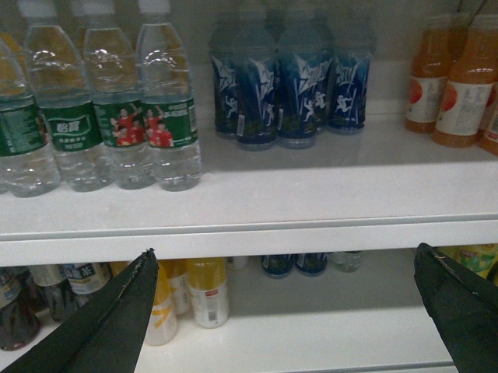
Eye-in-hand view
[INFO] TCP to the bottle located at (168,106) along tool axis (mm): 282
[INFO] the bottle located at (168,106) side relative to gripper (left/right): left
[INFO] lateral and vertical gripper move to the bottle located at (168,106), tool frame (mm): 105 to the left, 25 down
